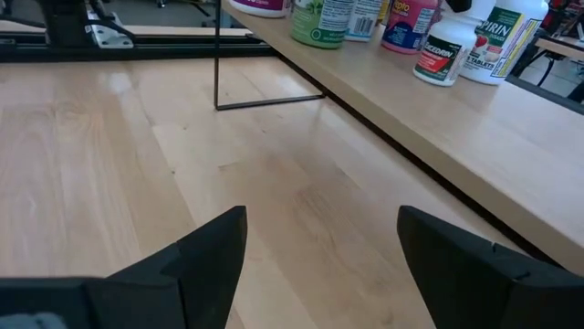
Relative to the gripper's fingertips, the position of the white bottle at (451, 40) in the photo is higher.
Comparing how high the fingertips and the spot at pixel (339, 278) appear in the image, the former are higher.
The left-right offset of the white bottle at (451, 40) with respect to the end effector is 4.4 in to the right.
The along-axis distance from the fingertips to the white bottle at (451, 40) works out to 5.9 in.
